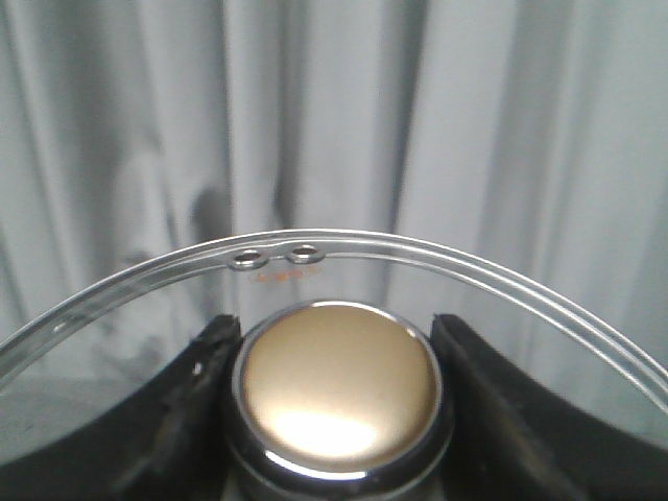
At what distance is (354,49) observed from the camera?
461 mm

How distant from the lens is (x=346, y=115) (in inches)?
19.11

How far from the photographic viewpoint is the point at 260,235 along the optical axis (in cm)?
21.2

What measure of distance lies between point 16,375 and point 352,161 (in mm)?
371

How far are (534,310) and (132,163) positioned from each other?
1.477 feet

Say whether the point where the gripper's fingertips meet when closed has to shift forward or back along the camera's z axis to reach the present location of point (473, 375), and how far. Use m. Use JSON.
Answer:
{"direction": "back", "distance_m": 0.022}

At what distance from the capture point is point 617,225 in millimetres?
505

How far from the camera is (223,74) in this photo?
0.464 m

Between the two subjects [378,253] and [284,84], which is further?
[284,84]

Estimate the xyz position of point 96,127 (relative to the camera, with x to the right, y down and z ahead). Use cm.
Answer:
(-23.0, -9.9, 50.2)

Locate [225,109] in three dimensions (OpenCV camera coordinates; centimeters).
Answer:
(-10.0, -11.1, 47.3)

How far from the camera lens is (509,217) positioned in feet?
1.707

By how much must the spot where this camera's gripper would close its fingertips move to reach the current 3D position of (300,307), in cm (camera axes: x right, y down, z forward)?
(-0.7, -1.7, -1.3)

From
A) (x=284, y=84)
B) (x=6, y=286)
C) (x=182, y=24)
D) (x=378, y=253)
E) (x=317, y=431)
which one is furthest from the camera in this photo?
(x=6, y=286)

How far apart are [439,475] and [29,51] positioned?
0.477 metres

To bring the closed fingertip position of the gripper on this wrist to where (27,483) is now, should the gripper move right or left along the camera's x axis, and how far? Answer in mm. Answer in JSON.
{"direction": "left", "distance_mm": 29}

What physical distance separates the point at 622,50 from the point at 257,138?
1.110 ft

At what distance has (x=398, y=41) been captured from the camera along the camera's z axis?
0.463 meters

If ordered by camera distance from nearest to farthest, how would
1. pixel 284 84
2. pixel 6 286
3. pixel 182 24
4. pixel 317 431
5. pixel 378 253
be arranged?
1. pixel 317 431
2. pixel 378 253
3. pixel 182 24
4. pixel 284 84
5. pixel 6 286

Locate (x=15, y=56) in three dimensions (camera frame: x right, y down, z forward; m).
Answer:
(-0.272, -0.147, 0.441)

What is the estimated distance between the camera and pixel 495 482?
0.086 meters

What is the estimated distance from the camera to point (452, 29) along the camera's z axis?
1.487 ft

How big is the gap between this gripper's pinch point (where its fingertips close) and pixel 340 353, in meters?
0.027

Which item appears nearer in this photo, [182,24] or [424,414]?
[424,414]

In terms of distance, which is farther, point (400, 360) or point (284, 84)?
point (284, 84)

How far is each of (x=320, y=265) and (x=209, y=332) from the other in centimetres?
11.5
